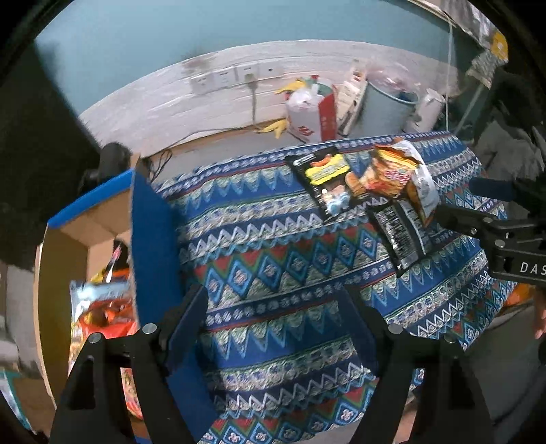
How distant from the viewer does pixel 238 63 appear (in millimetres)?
571

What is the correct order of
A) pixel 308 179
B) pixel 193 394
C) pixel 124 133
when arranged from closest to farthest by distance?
pixel 193 394
pixel 308 179
pixel 124 133

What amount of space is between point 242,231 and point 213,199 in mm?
63

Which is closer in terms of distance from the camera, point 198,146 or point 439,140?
point 439,140

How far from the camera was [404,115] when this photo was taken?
0.64 m

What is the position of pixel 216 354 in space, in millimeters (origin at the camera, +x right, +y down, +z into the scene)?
(-65, 146, 210)

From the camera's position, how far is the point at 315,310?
23.4 centimetres

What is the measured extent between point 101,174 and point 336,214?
82.1cm

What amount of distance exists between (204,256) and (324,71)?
84.3 cm

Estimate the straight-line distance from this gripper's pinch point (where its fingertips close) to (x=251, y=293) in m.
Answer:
0.11

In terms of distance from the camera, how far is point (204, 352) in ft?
0.70

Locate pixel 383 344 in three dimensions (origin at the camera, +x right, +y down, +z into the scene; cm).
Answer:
(4.3, 4.4, 6.4)

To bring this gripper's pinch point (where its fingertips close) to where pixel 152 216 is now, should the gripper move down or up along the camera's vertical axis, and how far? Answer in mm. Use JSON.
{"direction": "up", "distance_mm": 51}

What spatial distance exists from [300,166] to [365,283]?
0.18 metres

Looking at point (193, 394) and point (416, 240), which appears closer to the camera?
point (193, 394)

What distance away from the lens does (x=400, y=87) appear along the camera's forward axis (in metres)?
0.54

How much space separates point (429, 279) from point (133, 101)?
1003mm

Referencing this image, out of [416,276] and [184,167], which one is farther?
[184,167]

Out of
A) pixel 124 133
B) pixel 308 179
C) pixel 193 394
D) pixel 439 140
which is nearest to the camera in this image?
pixel 193 394

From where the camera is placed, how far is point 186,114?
2.336 ft

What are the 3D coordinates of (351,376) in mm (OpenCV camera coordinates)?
(94, 172, 190)

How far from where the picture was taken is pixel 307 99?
58.2 cm

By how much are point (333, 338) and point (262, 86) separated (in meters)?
0.85

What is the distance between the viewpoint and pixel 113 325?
0.548 ft

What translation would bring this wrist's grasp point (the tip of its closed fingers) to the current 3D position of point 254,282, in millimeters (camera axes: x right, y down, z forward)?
(-20, 26, 109)

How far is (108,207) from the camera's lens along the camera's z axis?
230mm

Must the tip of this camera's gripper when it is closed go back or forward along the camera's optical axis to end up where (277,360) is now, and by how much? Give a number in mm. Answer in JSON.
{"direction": "forward", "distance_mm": 71}
